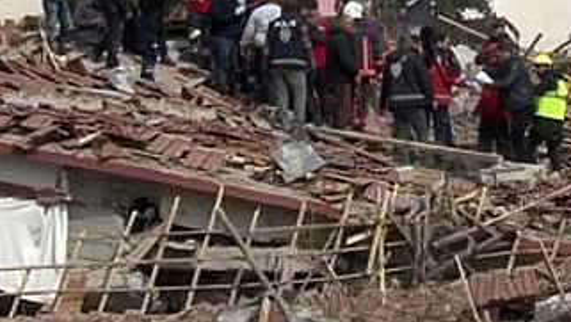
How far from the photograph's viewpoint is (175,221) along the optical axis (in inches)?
732

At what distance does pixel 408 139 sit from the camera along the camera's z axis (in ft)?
71.4

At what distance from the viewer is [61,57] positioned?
77.0 ft

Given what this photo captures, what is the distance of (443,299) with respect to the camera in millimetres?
15393

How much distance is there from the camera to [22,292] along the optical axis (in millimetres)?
17904

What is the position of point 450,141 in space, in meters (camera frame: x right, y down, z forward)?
(2.14, -0.25, 22.72)

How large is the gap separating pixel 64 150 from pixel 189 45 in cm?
747

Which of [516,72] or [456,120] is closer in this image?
[516,72]

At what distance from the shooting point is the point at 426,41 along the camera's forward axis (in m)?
22.7

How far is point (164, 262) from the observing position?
1801 centimetres

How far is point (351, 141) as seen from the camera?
2145cm

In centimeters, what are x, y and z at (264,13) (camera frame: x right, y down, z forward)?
(-28, -191, 2273)

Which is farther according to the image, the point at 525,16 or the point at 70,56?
the point at 525,16

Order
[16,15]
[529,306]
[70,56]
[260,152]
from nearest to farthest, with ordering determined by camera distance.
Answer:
[529,306], [260,152], [70,56], [16,15]

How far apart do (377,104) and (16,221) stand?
6.66 meters

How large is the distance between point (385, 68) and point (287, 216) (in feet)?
15.3

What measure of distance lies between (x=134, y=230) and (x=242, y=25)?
5.18 m

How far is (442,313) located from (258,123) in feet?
23.7

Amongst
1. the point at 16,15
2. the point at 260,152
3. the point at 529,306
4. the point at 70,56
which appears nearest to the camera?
the point at 529,306

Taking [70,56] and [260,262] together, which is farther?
[70,56]

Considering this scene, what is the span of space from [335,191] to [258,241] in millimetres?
1070

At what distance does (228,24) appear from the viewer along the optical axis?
76.1ft

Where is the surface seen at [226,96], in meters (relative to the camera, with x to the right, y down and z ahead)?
(-0.77, -0.84, 23.17)
